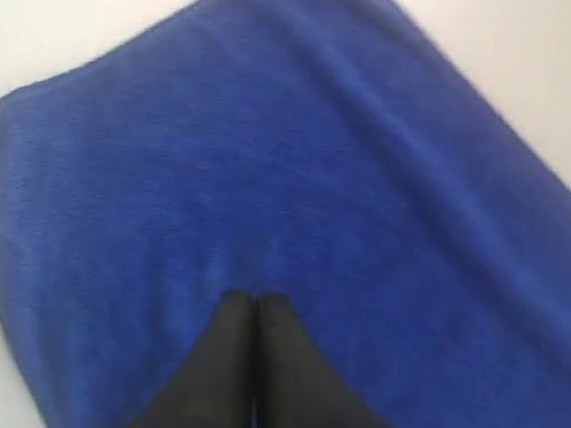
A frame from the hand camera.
**dist the point at (53,306) to the towel at (288,187)?**
136 mm

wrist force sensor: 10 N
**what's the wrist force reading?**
10 N

**How long would a straight line from the point at (351,258) to the point at (391,368) be?**
55 mm

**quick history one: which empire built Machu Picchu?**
The Inca Empire

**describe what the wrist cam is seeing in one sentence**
A piece of dark blue cloth lies on a pale surface, with a dark gripper pointing at it from the bottom edge of the frame.

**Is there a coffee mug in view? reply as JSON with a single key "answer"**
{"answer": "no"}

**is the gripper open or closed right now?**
The gripper looks closed.

